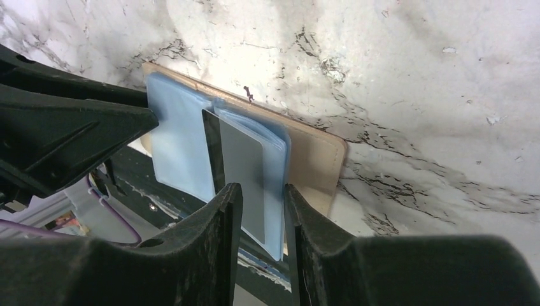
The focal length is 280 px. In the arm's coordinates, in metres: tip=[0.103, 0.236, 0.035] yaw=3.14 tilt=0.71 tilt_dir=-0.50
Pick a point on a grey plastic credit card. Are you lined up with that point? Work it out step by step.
Grey plastic credit card: at (241, 153)
Going straight down, the gripper lands at: (271, 182)
Offset right in the picture ~ -0.022 m
Offset up in the picture ~ 0.010 m
Picture right, in the arm's axes = (cos(yaw), sin(yaw)) = (cos(3.14), sin(3.14)) = (-1.000, 0.002)
Picture up, in the arm's axes = (-sin(yaw), cos(yaw)) = (-0.002, -1.000)
Move = offset right * picture right + offset up * picture up = -0.022 * (-1.000, 0.002) + 0.010 * (-0.002, -1.000) = (0.022, -0.010) m
New position = tip + move = (0.103, 0.236) + (0.022, -0.010) = (0.125, 0.226) m
Length of the move = sqrt(0.022**2 + (-0.010)**2) = 0.024 m
Lined up (within 0.02 m)? 0.024 >= 0.02, so no
